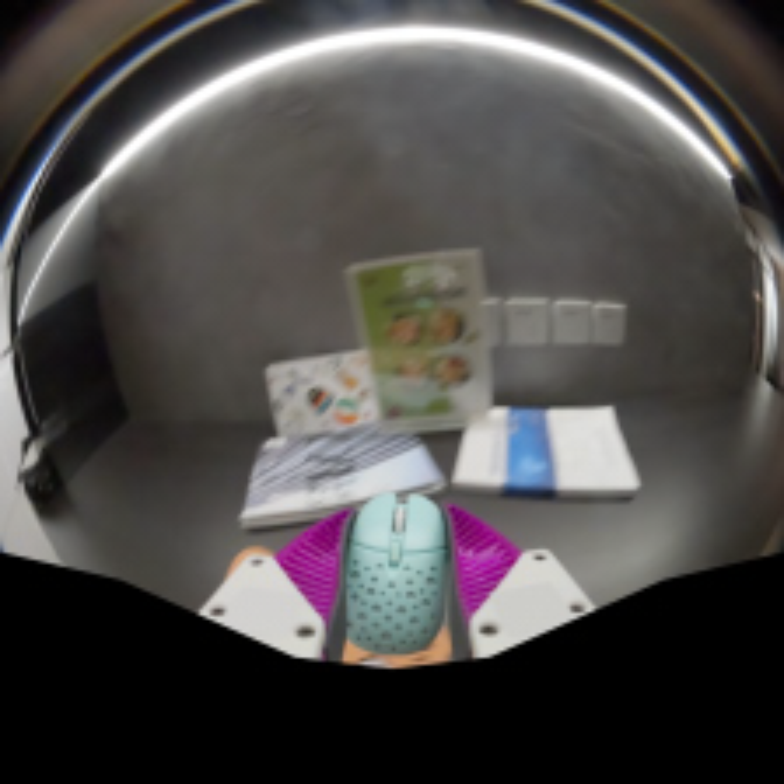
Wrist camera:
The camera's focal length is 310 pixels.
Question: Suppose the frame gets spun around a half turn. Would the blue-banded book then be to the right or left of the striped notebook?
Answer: Left.

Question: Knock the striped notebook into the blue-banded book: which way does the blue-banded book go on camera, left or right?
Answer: Right.

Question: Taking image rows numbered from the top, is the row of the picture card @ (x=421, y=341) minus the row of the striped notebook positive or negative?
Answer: Negative.

